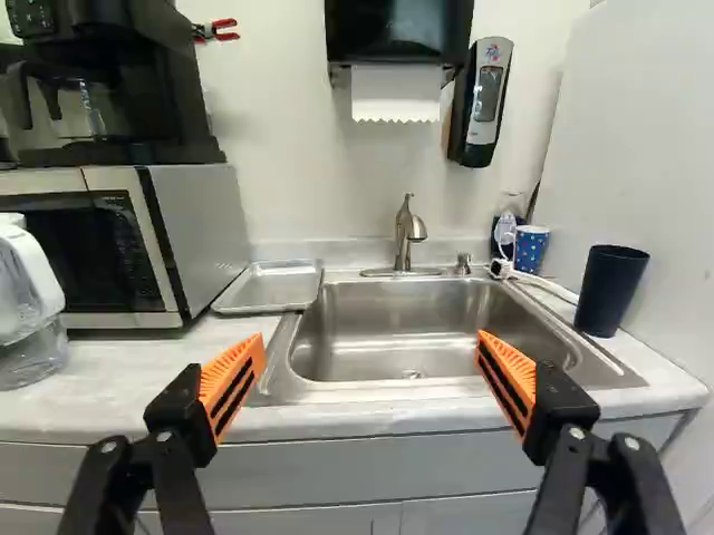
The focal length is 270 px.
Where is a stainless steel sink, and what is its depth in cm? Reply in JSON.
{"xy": [391, 328], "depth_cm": 83.4}
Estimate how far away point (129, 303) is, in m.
0.488
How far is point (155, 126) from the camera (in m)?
0.520
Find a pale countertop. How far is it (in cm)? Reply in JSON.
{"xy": [106, 385], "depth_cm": 40.6}
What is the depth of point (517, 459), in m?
0.392
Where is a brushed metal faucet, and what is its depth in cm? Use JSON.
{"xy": [409, 234], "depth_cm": 58.3}
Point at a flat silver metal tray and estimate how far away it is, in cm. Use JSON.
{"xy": [269, 288], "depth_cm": 72.4}
